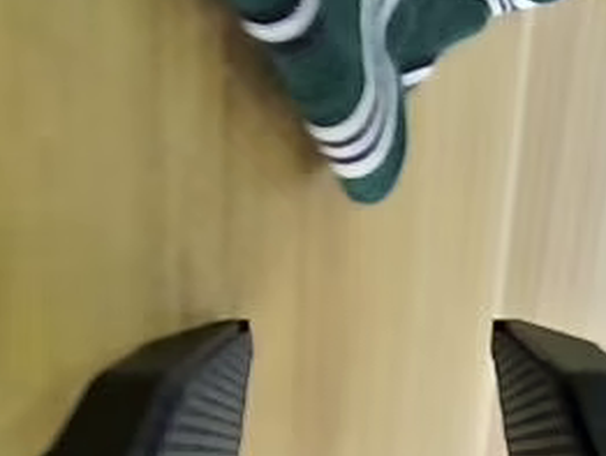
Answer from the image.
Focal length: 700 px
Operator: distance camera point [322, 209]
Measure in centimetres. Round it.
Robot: By my estimate, point [322, 209] is 13 centimeters from the camera.
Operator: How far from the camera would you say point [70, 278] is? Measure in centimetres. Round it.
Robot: The z-distance from the camera to point [70, 278] is 9 centimeters.
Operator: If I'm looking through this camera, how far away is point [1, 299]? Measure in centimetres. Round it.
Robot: Point [1, 299] lies at roughly 8 centimeters from the camera.
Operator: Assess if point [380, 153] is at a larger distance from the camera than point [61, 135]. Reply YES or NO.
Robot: YES.
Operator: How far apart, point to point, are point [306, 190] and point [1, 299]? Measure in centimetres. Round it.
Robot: Point [306, 190] and point [1, 299] sit about 6 centimeters from each other.
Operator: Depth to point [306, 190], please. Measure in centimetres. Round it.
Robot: The camera is separated from point [306, 190] by 13 centimeters.
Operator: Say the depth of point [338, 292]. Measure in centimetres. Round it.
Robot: The range from the camera to point [338, 292] is 14 centimeters.
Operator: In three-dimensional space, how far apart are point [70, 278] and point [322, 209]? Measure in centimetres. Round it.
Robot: The 3D distance between point [70, 278] and point [322, 209] comes to 6 centimeters.
